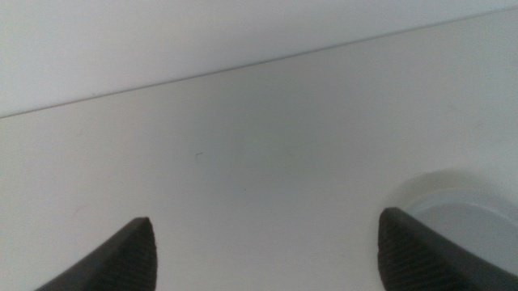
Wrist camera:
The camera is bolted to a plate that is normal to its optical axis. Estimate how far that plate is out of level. 28°
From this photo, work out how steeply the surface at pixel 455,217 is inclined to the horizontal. 1°
